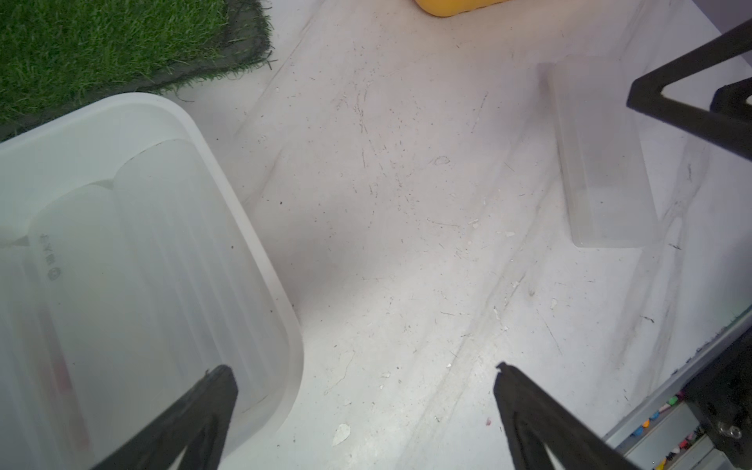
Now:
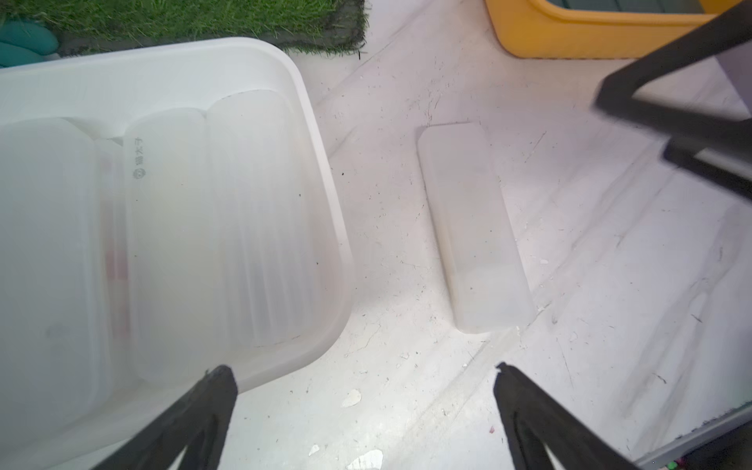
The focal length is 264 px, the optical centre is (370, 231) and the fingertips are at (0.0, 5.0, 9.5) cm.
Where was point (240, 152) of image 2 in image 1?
[159, 216]
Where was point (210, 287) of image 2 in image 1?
[162, 370]
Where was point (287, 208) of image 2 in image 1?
[223, 263]
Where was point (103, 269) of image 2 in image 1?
[39, 388]
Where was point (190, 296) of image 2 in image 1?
[144, 386]
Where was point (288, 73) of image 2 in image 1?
[178, 122]
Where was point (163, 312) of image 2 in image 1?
[119, 411]
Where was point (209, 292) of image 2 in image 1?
[162, 376]
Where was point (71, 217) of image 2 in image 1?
out of view
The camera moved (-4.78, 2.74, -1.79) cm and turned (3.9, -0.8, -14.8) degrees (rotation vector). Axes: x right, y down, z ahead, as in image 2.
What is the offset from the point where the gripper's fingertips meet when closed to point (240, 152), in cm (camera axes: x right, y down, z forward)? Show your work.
In image 1: (159, 216)
Lens distortion: small
Corrected for the turn = (159, 216) rotated by (-3.9, 0.8, 14.8) degrees = (175, 182)
Disparity in x = 175 - 240 = -65 px
Pixels from centre = 175 - 370 = -195 px
Depth = (focal length * move right - pixels from centre * move ahead) / disparity = (264 * (-4.78) - (-195) * (-1.79)) / (-65) = (-1261.92 - 349.05) / (-65) = -1610.97 / (-65) = 24.8 cm
Right of the camera ~ -12.2 cm
Down from the camera ~ -7.0 cm
Offset = (right, down, depth) - fingertips = (-12.2, -7.0, 24.8) - (0.0, 5.0, 9.5) = (-12.2, -12.0, 15.3) cm
If I closed now, would that point be between the fingertips? no
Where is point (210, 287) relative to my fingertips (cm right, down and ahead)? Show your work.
In image 1: (162, 370)
Lens distortion: small
Corrected for the turn = (162, 370) rotated by (-3.9, 0.8, 14.8) degrees = (130, 332)
Disparity in x = 130 - 210 = -80 px
Pixels from centre = 130 - 370 = -240 px
Depth = (focal length * move right - pixels from centre * move ahead) / disparity = (264 * (-4.78) - (-240) * (-1.79)) / (-80) = (-1261.92 - 429.6) / (-80) = -1691.52 / (-80) = 21.1 cm
Right of the camera ~ -12.8 cm
Down from the camera ~ 4.2 cm
Offset = (right, down, depth) - fingertips = (-12.8, 4.2, 21.1) - (0.0, 5.0, 9.5) = (-12.8, -0.8, 11.6) cm
If I closed now, would that point be between the fingertips? no
